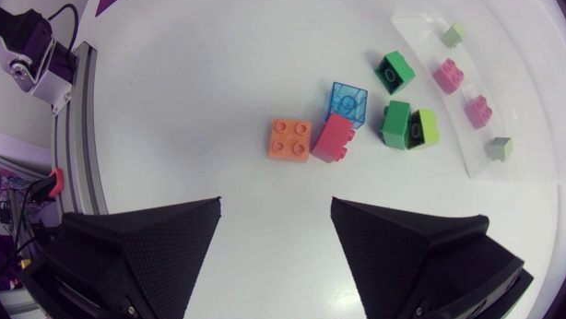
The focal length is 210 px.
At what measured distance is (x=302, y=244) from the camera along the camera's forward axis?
0.563 feet

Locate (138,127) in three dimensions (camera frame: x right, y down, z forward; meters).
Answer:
(-0.160, -0.033, 0.191)

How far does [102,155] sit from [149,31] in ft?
0.599

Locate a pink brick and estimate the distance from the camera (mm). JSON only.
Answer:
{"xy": [446, 76], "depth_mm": 167}

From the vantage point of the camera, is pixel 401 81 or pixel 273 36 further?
pixel 273 36

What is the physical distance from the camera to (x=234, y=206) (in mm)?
178

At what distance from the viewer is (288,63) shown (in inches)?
7.70

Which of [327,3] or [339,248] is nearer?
[339,248]

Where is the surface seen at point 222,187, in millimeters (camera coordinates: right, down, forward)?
(-53, 25, 180)

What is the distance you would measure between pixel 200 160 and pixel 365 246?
0.519 feet

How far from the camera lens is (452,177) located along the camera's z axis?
17.4cm

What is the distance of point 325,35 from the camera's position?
20.0cm

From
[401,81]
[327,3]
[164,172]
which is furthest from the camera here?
[327,3]

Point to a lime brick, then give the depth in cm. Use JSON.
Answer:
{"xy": [424, 129], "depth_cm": 15.1}

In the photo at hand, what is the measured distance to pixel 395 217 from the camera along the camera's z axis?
63mm

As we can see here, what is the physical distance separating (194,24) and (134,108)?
0.425 feet

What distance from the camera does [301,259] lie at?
0.170 meters

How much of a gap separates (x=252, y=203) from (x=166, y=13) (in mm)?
292

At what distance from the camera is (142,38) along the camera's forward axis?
0.212 metres
